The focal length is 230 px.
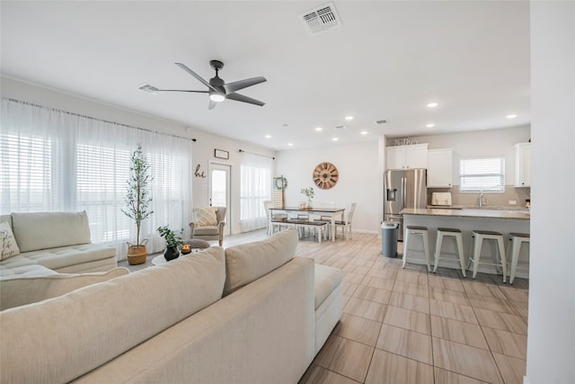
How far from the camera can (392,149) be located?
237 inches

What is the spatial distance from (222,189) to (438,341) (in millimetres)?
5381

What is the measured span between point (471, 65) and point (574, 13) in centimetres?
182

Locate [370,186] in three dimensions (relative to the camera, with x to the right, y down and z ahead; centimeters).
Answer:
(241, -16, 661)

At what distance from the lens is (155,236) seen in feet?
14.5

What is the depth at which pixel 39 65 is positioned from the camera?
2.67 metres

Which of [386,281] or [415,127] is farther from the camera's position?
[415,127]

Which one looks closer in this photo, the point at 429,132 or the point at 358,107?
the point at 358,107

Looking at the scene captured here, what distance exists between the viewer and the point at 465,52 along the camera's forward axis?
239cm

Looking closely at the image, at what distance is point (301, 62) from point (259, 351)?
269cm

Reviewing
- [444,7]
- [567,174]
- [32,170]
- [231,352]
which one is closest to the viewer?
[231,352]

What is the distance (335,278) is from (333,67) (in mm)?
2328

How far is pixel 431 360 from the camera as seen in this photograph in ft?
5.57

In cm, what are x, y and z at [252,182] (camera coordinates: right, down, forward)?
(-108, -31, 712)

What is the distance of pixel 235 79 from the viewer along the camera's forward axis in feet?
9.87

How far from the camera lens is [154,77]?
9.58 feet

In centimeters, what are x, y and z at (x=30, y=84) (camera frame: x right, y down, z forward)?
(-353, -148, 312)

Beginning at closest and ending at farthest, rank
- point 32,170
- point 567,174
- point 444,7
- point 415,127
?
point 567,174 < point 444,7 < point 32,170 < point 415,127

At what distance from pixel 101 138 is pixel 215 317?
13.8 ft

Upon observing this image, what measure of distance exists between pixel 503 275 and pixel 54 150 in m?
6.53

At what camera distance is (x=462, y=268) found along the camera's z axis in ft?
10.8

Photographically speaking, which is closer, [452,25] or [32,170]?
[452,25]

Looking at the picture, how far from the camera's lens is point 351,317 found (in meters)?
2.25
